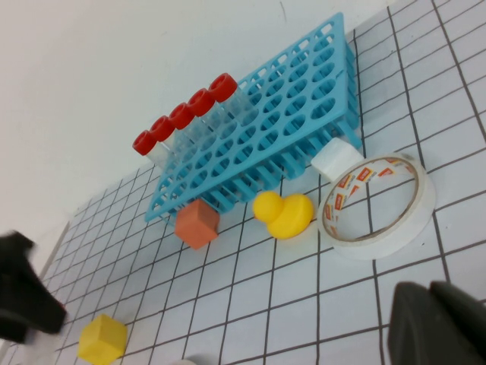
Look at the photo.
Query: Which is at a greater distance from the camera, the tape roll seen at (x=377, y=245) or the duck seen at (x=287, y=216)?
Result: The duck.
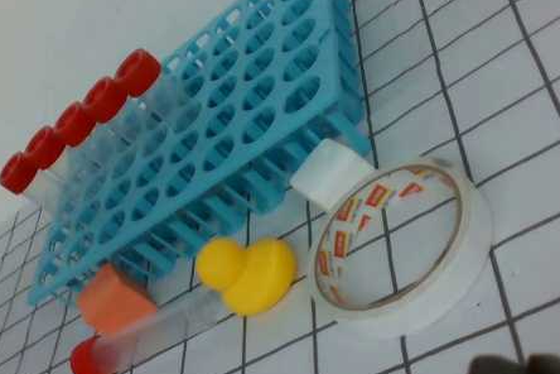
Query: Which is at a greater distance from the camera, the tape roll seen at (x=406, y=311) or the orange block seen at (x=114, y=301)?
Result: The orange block.
